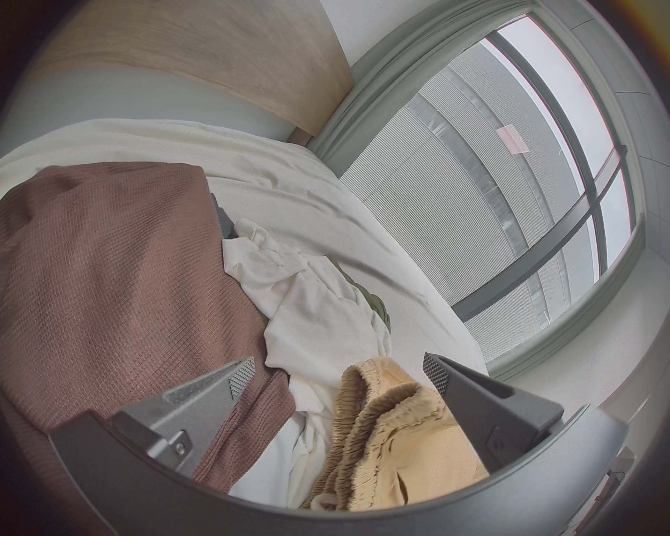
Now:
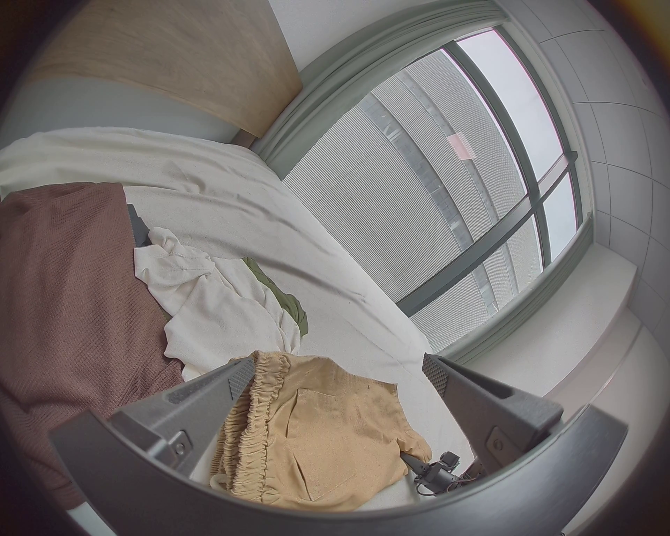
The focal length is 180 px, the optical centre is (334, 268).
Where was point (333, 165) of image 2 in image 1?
[390, 162]
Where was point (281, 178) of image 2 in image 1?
[338, 177]
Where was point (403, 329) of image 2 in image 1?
[460, 335]
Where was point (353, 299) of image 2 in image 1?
[419, 301]
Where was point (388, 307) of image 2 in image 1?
[446, 312]
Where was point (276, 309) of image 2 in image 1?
[367, 310]
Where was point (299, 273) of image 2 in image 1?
[373, 273]
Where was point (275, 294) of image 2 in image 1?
[363, 294]
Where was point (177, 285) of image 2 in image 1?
[273, 283]
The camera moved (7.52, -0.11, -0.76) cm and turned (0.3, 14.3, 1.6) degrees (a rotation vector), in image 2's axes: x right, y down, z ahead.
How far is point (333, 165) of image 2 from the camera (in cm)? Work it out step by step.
In image 1: (390, 162)
Lens distortion: too large to triangulate
Depth ≈ 103.8 cm
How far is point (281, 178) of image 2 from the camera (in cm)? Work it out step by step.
In image 1: (338, 177)
Lens distortion: too large to triangulate
Depth ≈ 98.5 cm
